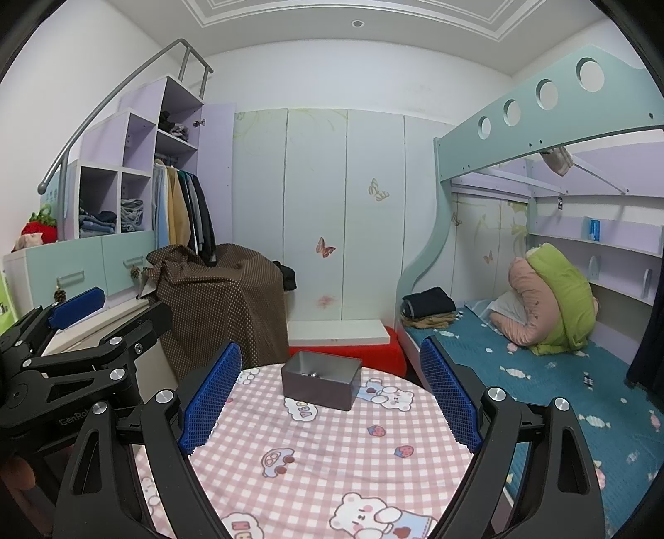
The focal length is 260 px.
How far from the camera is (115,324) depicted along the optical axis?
2.299ft

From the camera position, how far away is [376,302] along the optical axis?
1.770 m

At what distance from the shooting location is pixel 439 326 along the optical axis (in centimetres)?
146.4

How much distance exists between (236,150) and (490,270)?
2068 millimetres

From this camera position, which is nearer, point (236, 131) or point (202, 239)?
point (202, 239)

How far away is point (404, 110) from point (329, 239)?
1.103 meters

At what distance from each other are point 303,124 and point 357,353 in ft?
4.996

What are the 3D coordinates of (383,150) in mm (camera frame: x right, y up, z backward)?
(382, 853, -1560)

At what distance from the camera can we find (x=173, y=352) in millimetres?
1016

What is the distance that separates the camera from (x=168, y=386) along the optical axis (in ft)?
3.266

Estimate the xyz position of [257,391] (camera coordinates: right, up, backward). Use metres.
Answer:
(-0.149, -0.249, -0.505)

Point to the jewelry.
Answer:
(311,374)

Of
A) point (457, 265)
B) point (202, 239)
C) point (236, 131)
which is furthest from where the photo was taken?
point (457, 265)

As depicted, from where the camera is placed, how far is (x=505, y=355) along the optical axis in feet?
3.470

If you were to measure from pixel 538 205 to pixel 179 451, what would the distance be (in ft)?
7.858

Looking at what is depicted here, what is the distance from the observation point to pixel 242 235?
1.672 metres

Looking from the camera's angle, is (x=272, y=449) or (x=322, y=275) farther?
(x=322, y=275)

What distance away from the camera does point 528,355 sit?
101.3 cm
